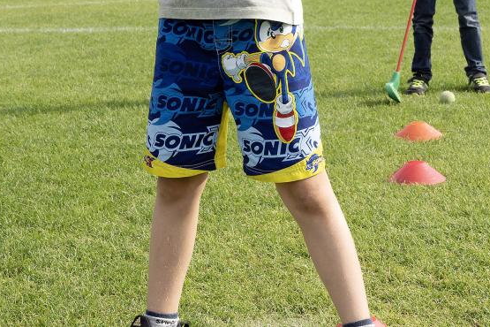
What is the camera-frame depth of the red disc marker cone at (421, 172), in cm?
394.5
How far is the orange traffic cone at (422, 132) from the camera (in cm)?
471.9
